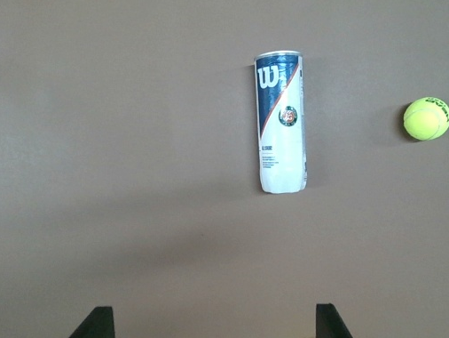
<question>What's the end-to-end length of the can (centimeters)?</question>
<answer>21 centimetres or so.</answer>
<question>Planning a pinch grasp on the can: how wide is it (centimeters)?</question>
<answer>7 centimetres</answer>
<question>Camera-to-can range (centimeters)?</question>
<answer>51 centimetres or so.</answer>
